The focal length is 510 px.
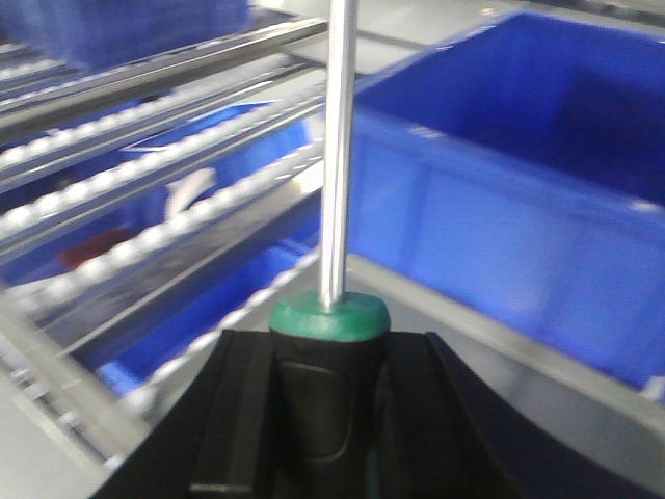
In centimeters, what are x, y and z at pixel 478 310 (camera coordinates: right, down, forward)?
(13.7, 7.2, 47.9)

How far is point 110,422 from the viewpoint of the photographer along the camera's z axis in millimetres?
369

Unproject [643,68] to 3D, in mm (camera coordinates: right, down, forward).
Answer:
(422, -223, 698)

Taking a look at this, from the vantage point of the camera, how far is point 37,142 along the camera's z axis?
2.464ft

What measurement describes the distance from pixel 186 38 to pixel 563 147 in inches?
32.17

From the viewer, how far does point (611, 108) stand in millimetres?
740

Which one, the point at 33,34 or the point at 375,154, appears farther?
the point at 33,34

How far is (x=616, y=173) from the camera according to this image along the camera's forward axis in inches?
28.17

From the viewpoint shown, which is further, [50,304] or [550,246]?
[50,304]

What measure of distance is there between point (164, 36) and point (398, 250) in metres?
0.838

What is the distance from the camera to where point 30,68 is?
983mm

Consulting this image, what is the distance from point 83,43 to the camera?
958 millimetres

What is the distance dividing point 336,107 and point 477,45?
630 mm

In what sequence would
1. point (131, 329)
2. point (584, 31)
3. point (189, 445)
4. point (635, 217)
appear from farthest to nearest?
1. point (584, 31)
2. point (131, 329)
3. point (635, 217)
4. point (189, 445)

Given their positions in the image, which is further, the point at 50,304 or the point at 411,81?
the point at 411,81

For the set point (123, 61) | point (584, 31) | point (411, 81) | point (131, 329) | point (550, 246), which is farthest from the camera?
point (123, 61)

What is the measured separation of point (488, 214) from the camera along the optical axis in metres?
0.420

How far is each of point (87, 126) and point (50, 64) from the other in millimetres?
312

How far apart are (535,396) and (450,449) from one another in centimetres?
38.5

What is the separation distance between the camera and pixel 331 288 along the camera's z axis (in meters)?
0.111

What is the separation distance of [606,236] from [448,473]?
34.8cm

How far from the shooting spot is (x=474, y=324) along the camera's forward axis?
470 mm

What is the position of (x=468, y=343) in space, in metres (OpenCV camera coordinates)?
(0.122, 0.099, 0.460)
